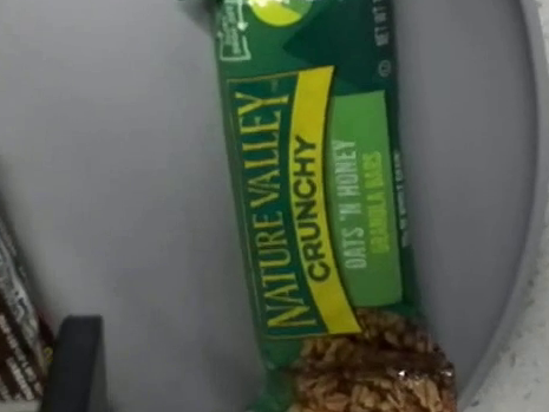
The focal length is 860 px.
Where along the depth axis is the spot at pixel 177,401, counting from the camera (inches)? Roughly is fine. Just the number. 10
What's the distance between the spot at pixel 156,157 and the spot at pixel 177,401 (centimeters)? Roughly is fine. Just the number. 7
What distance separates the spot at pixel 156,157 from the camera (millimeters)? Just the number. 228
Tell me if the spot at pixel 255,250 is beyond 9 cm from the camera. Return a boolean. true
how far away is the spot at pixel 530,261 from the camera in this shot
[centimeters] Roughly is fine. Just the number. 22
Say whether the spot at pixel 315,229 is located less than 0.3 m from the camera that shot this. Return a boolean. true
